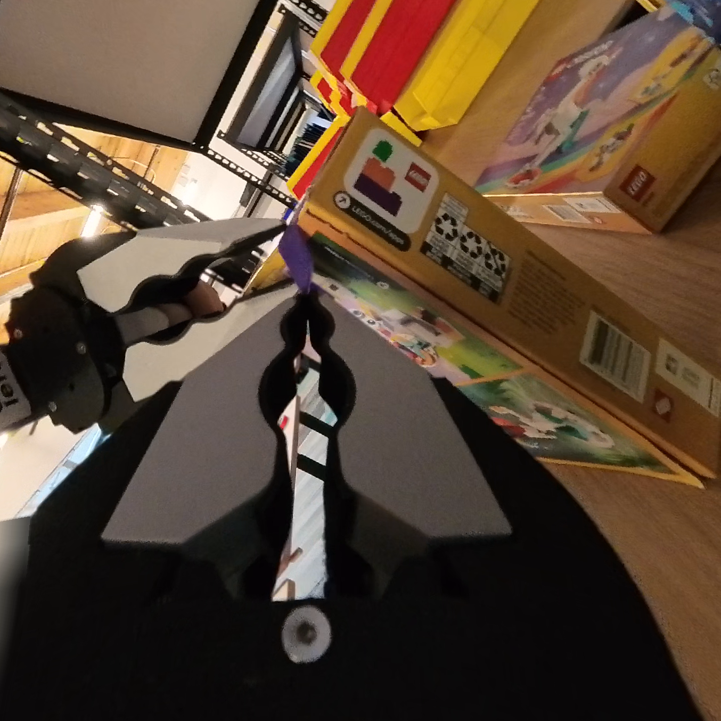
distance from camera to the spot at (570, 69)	36.7 centimetres
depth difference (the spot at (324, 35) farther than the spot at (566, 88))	46.8 centimetres
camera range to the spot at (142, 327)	21.0 centimetres
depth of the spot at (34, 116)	41.3 centimetres
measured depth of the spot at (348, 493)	7.3 centimetres
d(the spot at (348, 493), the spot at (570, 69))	43.3 centimetres
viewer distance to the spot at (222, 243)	16.0 centimetres
